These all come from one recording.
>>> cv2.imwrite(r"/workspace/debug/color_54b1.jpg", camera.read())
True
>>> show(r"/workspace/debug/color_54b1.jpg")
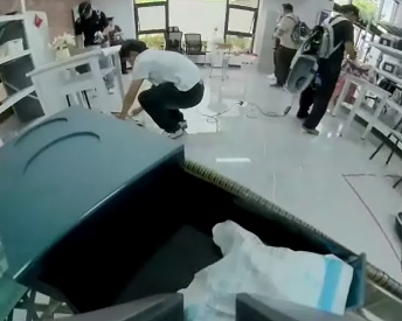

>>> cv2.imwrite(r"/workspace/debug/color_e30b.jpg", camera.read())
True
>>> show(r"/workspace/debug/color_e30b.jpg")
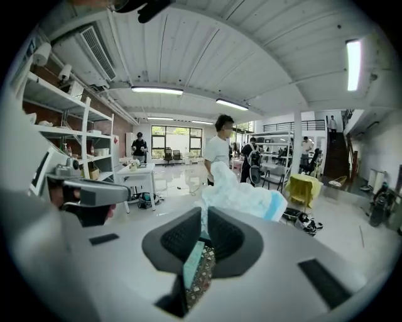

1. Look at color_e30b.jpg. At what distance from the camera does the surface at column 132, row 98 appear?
Looks like 2.47 metres.
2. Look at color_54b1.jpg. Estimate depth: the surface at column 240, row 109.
Its depth is about 2.31 metres.
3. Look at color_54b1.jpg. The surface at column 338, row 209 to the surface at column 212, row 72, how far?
roughly 4.18 metres
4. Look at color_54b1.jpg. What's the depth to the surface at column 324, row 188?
Approximately 1.15 metres.
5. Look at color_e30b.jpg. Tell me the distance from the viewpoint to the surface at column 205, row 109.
Looks like 3.86 metres.
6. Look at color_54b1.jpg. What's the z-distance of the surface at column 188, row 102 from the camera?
Maybe 1.39 metres.
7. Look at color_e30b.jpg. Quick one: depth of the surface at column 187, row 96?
The depth is 2.80 metres.
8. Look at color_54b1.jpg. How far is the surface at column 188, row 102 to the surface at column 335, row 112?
Close to 2.66 metres.
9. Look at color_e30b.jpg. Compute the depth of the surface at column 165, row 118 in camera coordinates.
Close to 4.07 metres.
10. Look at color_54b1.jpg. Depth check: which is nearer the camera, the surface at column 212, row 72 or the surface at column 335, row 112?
Should be the surface at column 335, row 112.
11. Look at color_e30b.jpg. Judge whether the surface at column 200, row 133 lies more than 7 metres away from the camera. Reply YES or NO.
NO
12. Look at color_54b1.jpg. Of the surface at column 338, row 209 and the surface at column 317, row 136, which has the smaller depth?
That's the surface at column 338, row 209.
